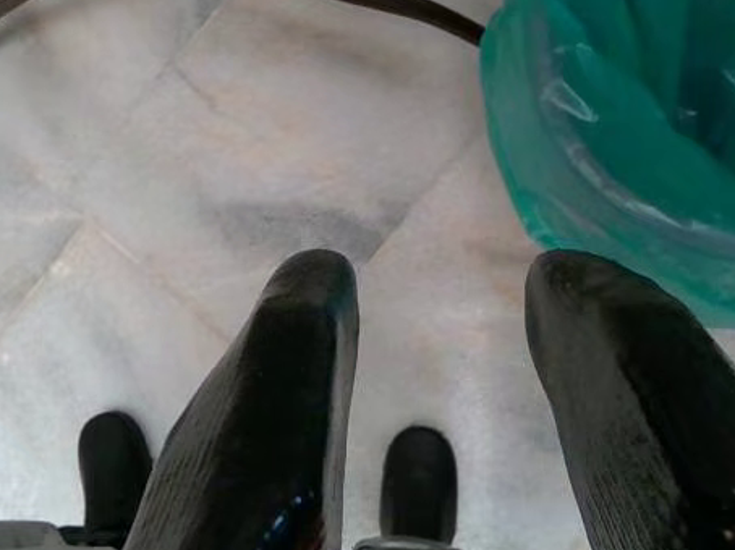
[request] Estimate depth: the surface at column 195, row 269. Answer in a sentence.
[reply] I'd estimate 68.5cm.
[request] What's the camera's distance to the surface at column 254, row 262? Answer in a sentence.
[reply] It's roughly 68.1cm from the lens.
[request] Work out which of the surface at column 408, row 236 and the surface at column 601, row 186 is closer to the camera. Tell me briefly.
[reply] the surface at column 601, row 186
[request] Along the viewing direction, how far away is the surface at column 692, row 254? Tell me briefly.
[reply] Approximately 39.1cm.
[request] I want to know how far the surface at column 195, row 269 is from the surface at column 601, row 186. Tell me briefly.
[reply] Looks like 43.9cm.
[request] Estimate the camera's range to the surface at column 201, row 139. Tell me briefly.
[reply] Looks like 70.4cm.
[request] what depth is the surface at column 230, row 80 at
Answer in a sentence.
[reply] It's roughly 70.9cm from the lens.
